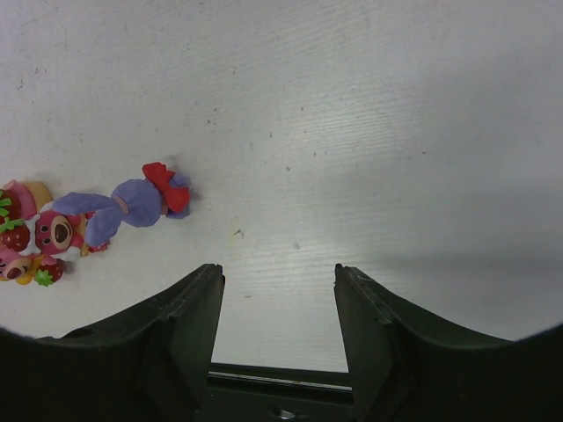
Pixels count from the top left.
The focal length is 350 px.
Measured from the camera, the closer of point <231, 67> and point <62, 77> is point <231, 67>.
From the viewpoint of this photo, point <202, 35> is 9.8in away.
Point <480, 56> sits 7.4in from the camera.
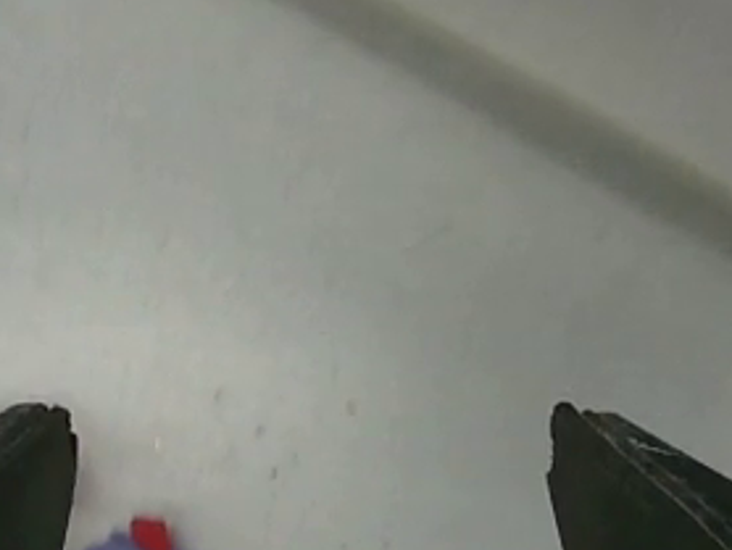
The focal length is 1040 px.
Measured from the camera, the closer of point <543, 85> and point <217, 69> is point <543, 85>.
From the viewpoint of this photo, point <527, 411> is 16.5in away.
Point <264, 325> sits 16.7in from the camera.
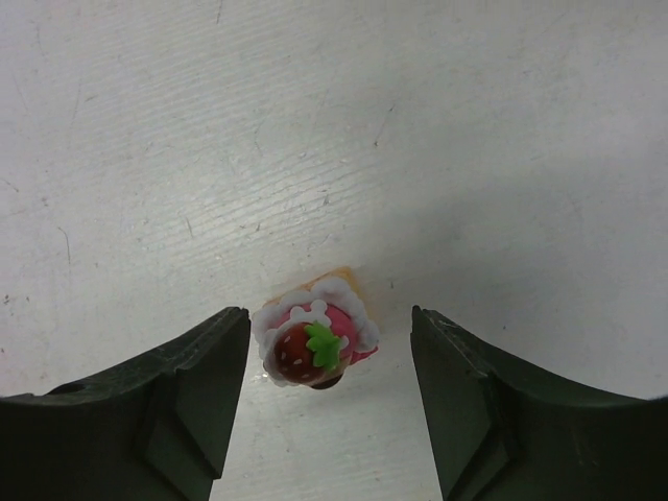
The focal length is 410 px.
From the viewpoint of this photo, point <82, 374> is 8.6in away.
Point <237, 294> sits 8.2in from the camera.
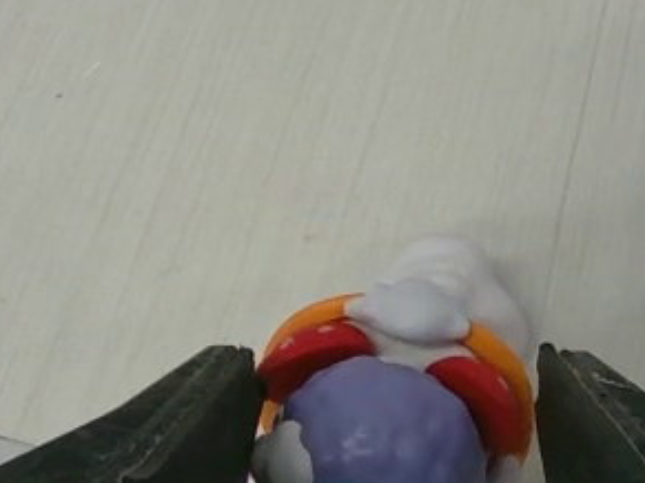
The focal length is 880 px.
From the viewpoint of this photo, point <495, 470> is 5.7in away.
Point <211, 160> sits 9.7in from the camera.
